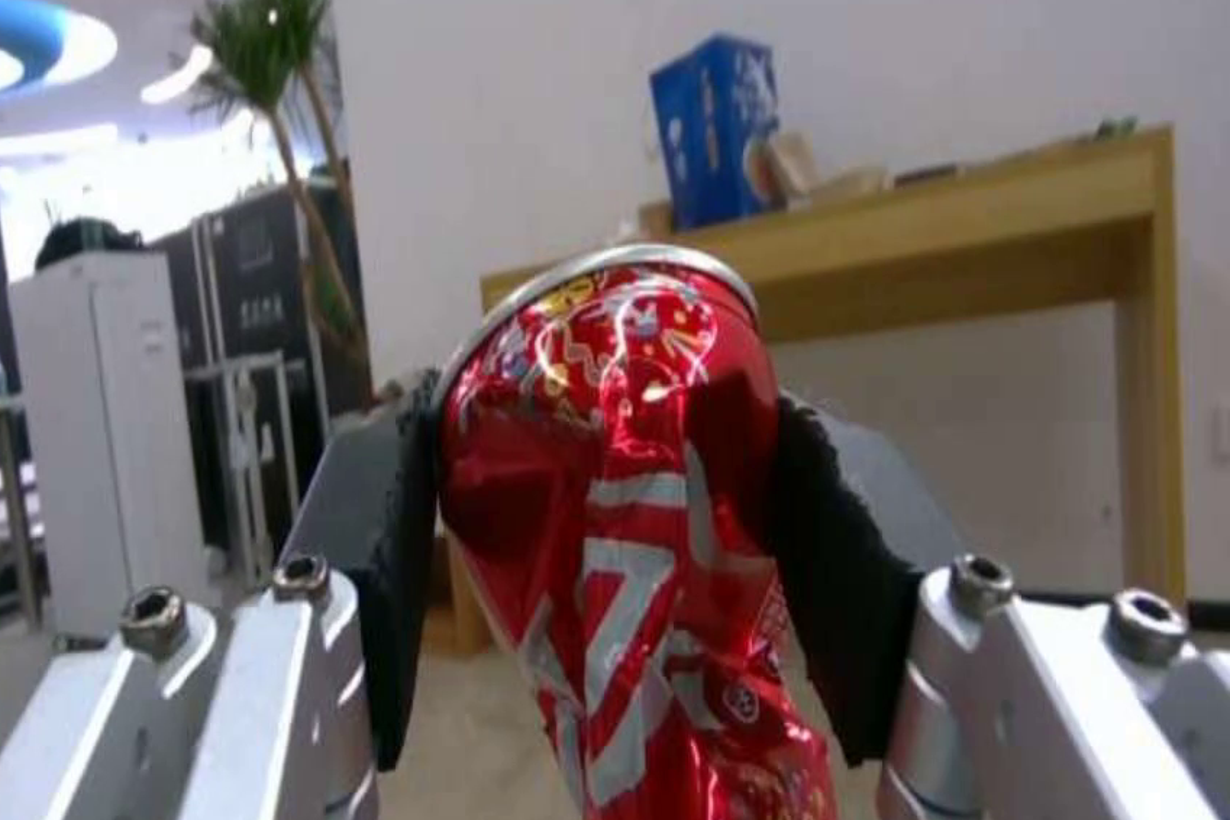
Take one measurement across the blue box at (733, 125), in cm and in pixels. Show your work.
Physical size ≈ 28.1 cm
Endpoints: (661, 139), (777, 118)
Size in pixels = √((777 − 661)² + (139 − 118)²) = 118 px
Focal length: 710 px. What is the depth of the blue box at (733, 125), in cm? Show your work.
Distance from the camera = focal length × physical size / size in pixels = 710 × 28.1 / 118 = 169.1 cm
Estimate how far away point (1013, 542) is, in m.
1.719
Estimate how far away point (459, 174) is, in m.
2.474
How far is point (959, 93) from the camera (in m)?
1.680
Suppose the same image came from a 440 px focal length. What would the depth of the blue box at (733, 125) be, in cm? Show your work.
Distance from the camera = focal length × physical size / size in pixels = 440 × 28.1 / 118 = 104.8 cm
